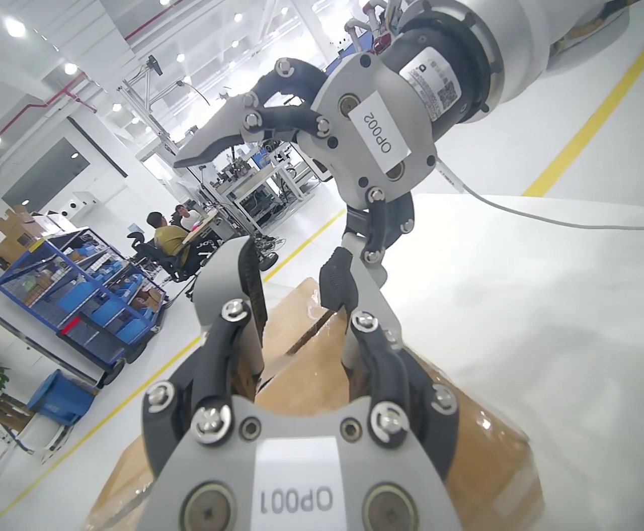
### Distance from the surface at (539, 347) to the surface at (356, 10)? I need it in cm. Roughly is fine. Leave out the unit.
650

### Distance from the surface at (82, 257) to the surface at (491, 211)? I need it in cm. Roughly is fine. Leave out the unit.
415

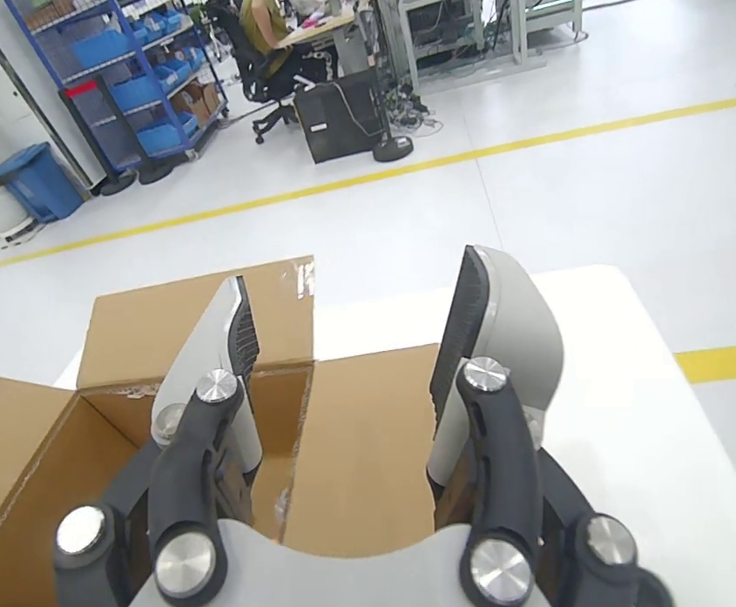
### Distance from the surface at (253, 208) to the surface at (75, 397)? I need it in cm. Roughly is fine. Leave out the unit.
212

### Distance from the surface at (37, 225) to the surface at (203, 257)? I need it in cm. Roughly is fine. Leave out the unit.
217

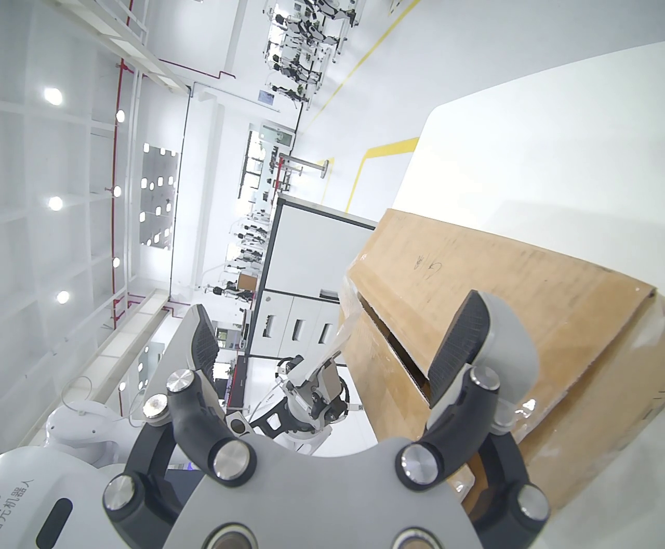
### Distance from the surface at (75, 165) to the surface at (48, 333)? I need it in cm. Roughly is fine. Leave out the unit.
276

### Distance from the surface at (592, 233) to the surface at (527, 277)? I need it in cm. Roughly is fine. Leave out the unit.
19

